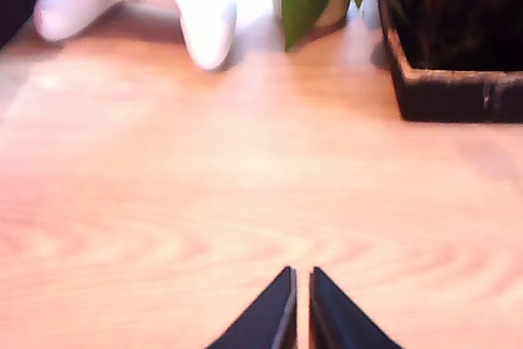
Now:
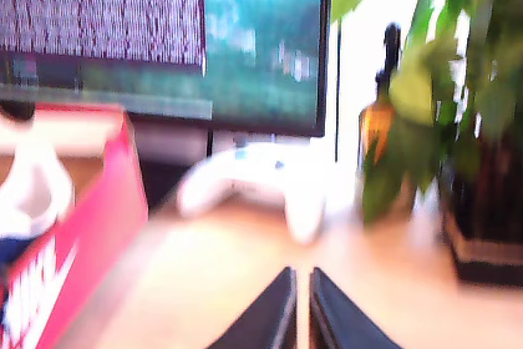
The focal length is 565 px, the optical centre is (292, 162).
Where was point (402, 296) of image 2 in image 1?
[334, 132]
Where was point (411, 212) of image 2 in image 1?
[345, 18]
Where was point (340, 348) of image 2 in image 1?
on the gripper
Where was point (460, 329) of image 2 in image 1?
[403, 171]
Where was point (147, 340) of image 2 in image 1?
[1, 218]
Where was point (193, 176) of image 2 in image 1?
out of view
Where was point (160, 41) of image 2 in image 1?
out of view
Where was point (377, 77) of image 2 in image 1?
out of view
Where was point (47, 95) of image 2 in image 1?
out of view
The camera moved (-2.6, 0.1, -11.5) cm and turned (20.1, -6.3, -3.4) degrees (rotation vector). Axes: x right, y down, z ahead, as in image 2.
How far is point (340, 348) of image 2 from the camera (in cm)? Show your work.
In image 1: it moves with the camera, so can't triangulate
Estimated depth ≈ 9.2 cm
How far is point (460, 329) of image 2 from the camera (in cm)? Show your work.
In image 1: (403, 171)
Lens distortion: small
Without the rotation = (403, 171) rotated by (-20.1, 6.3, 3.4) degrees = (474, 392)
Shift in y = 392 − 329 = 63 px
Pixels from centre = 392 − 162 = 230 px
Depth = (focal length × move down − pixels from centre × move ahead) ÷ shift = (565 × 0.1 − 230 × (-11.5)) ÷ 63 = (56.5 − (-2645)) ÷ 63 = 2701.5 ÷ 63 = 42.9 cm
